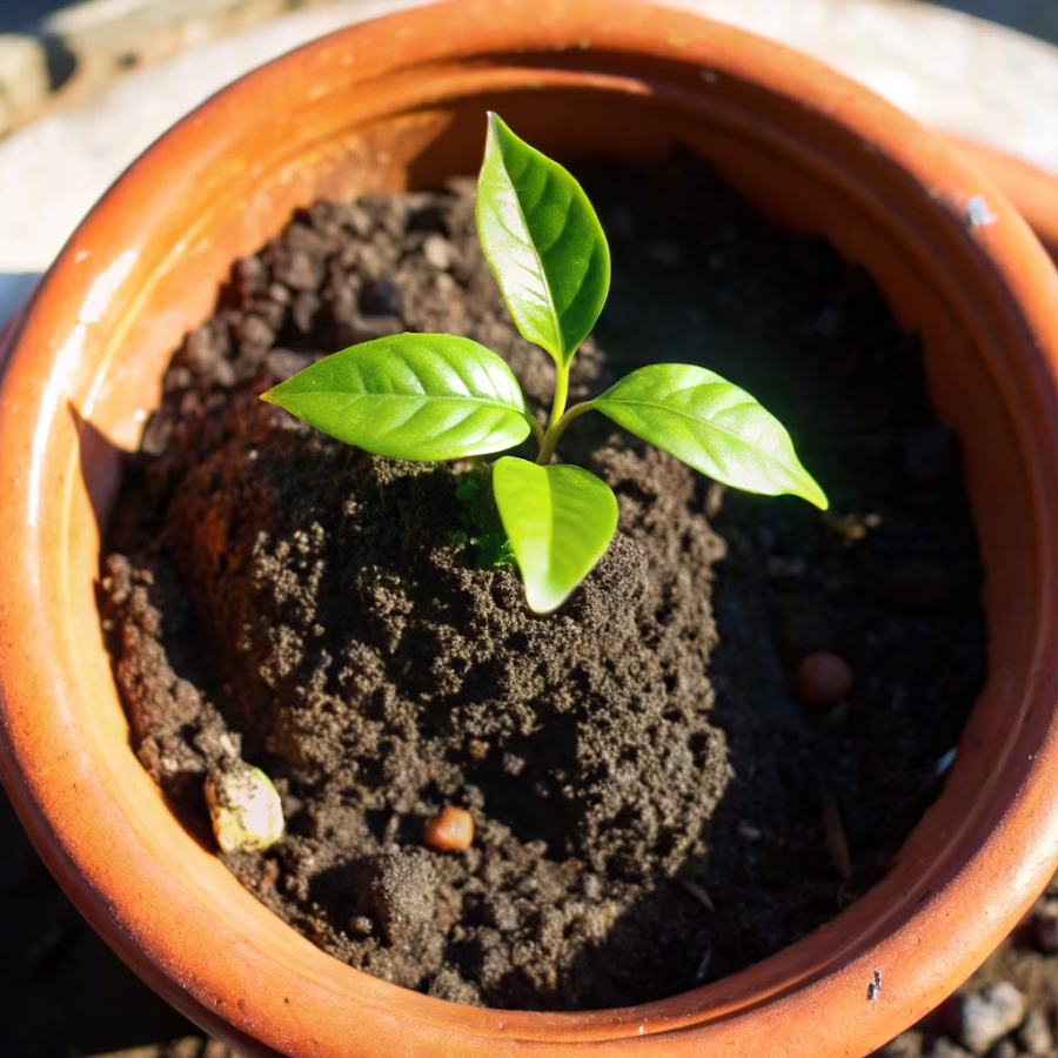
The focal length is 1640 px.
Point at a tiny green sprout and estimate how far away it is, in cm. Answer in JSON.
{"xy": [494, 403], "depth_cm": 23.7}
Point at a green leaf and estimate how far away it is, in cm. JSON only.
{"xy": [410, 397], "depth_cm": 23.3}
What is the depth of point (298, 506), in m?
0.26
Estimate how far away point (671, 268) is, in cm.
31.1
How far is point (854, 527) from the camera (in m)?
0.29
